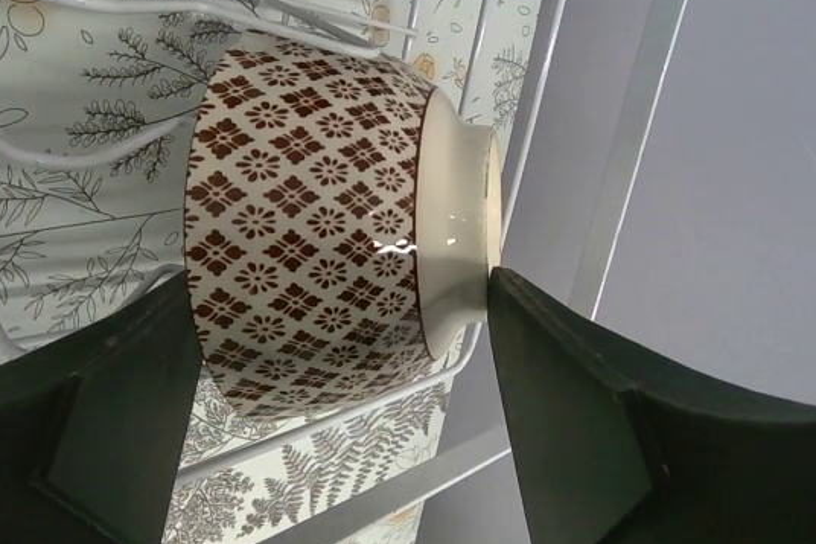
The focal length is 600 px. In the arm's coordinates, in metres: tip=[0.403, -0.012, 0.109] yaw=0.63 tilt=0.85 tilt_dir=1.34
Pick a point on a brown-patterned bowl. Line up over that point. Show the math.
Brown-patterned bowl: pixel (341, 215)
Where the gripper would land: (348, 280)
Gap right in the picture ~ -0.012 m
Gap up in the picture ~ 0.025 m
Picture right, in the arm's axes = (cos(yaw), sin(yaw)) = (cos(0.63), sin(0.63)) = (0.808, 0.589)
Picture up, in the arm's axes = (-sin(yaw), cos(yaw)) = (-0.589, 0.808)
Move = gap right * picture right + gap up * picture up = -0.012 * (0.808, 0.589) + 0.025 * (-0.589, 0.808) = (-0.024, 0.013) m
New position = tip + move = (0.403, -0.012) + (-0.024, 0.013) = (0.379, 0.001) m
Length of the move = sqrt((-0.024)**2 + 0.013**2) = 0.027 m
Already lined up (within 0.02 m)? 0.027 >= 0.02, so no
